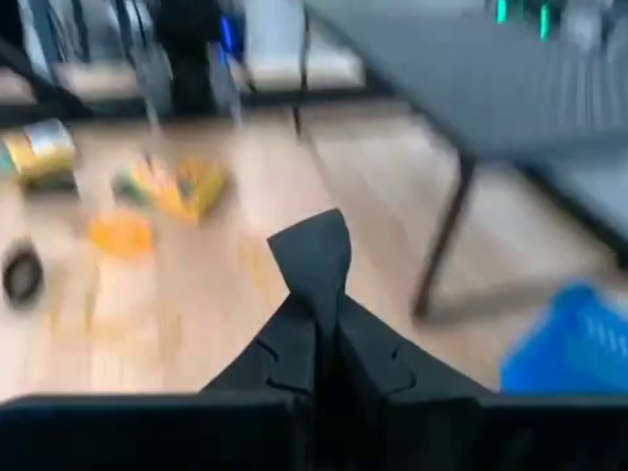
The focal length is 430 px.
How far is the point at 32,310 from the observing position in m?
0.31

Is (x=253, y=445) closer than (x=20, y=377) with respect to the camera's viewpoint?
Yes

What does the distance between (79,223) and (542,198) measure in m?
0.49

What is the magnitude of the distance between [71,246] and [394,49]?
329 mm

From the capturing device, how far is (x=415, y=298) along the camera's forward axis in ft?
1.11

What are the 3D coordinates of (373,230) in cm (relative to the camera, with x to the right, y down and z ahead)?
(5.7, -0.5, 42.3)

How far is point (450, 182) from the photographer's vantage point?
500 millimetres

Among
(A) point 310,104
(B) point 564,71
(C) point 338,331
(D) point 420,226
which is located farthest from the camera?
(A) point 310,104

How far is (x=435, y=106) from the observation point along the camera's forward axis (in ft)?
0.93

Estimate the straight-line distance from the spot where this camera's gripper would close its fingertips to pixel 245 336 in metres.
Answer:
0.22

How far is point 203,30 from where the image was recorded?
494 mm

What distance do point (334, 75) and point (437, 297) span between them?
42.1 cm

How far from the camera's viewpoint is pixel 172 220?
0.40 meters

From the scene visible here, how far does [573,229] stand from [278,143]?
33.6 centimetres

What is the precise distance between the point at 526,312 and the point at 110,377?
1.072ft

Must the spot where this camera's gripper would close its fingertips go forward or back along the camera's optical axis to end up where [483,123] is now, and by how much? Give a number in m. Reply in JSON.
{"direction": "forward", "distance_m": 0.162}

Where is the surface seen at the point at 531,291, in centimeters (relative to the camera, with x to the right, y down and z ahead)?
(18.8, 4.8, 38.3)

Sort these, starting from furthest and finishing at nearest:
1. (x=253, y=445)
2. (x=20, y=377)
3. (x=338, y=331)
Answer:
(x=20, y=377), (x=338, y=331), (x=253, y=445)

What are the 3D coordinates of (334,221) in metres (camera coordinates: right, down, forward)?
(0.004, -0.003, 0.100)

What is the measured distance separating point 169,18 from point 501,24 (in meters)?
0.36

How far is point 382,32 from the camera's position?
1.295 ft

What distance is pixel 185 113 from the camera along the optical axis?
547 millimetres

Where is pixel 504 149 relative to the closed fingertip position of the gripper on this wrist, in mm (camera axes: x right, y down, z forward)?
(105, -67, 139)

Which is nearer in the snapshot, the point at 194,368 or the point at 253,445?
the point at 253,445

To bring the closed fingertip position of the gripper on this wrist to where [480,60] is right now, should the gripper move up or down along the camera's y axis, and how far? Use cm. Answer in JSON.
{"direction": "up", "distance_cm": 16.2}

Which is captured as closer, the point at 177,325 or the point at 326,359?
the point at 326,359

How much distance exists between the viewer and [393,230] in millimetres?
426
